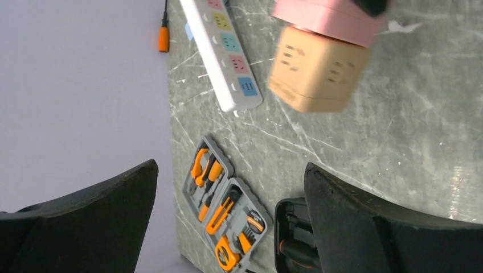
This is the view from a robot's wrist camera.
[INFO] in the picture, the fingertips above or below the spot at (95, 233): above
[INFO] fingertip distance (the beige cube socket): 10 centimeters
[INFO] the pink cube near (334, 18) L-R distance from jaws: 7 centimeters to the right
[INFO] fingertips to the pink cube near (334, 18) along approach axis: 8 centimeters
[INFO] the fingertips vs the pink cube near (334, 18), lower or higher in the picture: lower
